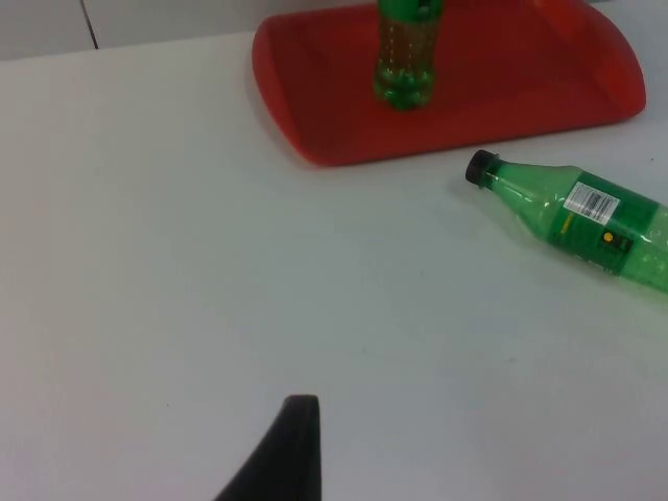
please estimate depth for the surface at x=612, y=92
(in centimeters) 65.6 cm.
Is the surface at x=588, y=70 or the surface at x=331, y=240 the nearer one? The surface at x=331, y=240.
In terms of distance to the camera, which is greater: the surface at x=368, y=157 or the surface at x=38, y=299? The surface at x=368, y=157.
Distance from the surface at x=98, y=251 to the cap @ x=480, y=167, in centimeters? 32.1 cm.
how far apart the surface at x=38, y=299 and the surface at x=331, y=240
(in centimeters) 23.0 cm.
I'd like the distance from the camera to the cap @ x=480, y=167. (in centimeters) 53.5 cm.
